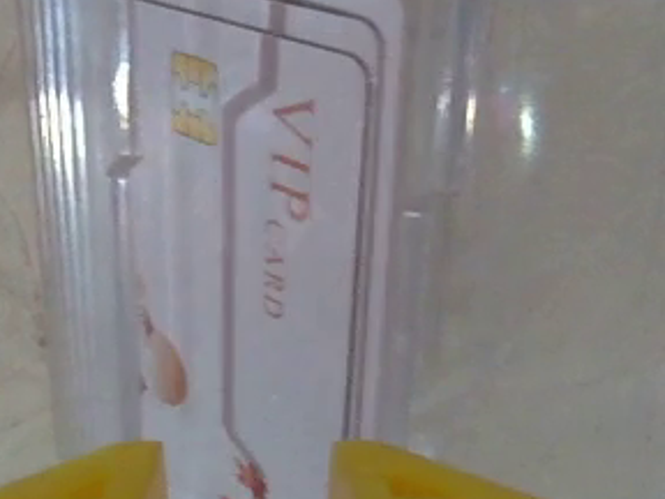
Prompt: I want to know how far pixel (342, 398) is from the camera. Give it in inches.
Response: The z-distance from the camera to pixel (342, 398) is 4.5 in.

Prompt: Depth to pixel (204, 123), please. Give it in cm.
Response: From where the picture was taken, pixel (204, 123) is about 11.3 cm away.

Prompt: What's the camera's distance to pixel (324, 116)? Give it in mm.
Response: Pixel (324, 116) has a depth from the camera of 100 mm.

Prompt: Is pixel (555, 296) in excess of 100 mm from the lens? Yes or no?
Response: yes

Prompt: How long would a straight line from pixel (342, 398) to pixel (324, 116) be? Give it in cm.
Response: The Euclidean distance from pixel (342, 398) to pixel (324, 116) measures 3.6 cm.

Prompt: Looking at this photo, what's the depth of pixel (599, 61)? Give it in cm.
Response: Pixel (599, 61) appears at a camera distance of 15.3 cm.

